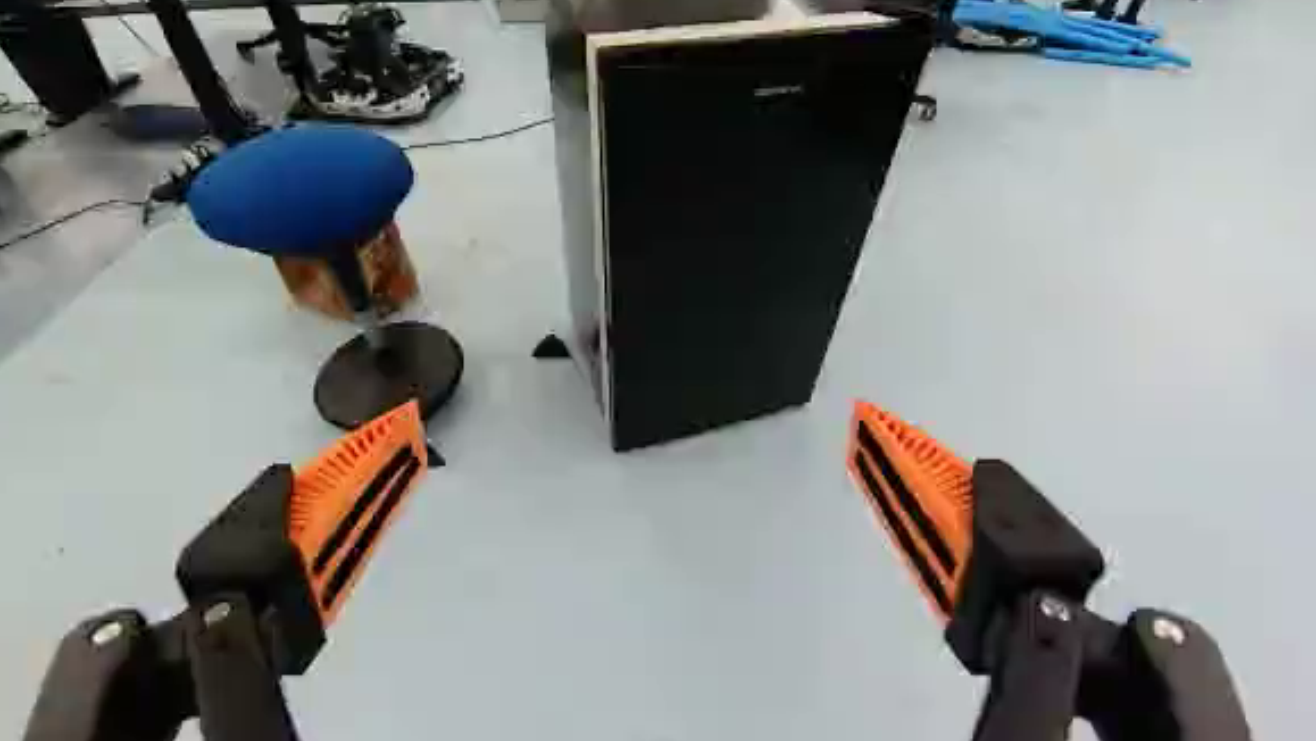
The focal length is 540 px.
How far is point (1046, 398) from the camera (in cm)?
120.9
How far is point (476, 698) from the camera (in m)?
0.792
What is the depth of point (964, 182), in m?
1.950
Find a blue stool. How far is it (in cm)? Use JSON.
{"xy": [307, 189], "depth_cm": 79.4}
